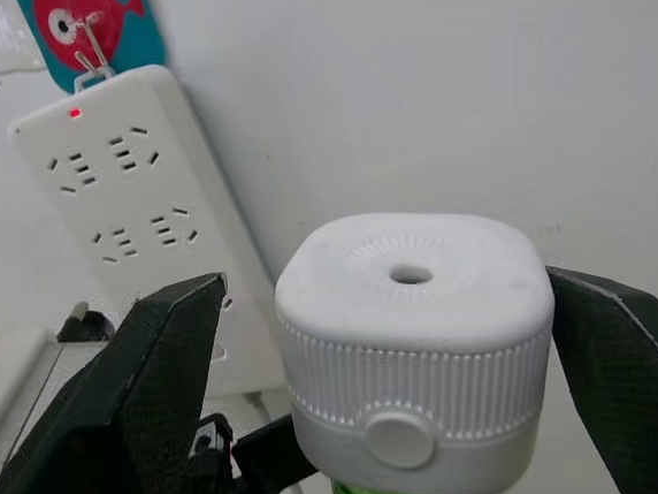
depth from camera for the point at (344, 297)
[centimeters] 7.8 cm
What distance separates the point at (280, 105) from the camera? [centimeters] 21.0 cm
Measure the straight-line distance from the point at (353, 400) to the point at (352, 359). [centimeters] 0.8 cm
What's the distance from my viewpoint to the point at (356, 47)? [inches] 7.6 in
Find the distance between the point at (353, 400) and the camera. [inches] 3.0 in
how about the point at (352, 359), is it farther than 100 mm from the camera no
